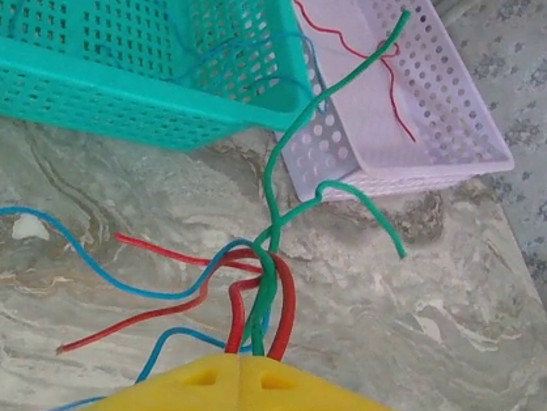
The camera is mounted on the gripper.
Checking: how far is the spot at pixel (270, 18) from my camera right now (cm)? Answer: 37.6 cm
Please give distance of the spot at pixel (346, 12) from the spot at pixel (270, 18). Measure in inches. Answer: 11.6 in
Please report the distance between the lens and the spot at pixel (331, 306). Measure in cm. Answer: 42.7 cm
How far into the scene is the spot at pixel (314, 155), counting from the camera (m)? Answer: 0.429 m
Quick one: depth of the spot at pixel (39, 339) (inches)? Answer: 11.0 in
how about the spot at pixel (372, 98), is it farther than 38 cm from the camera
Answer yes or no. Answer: yes
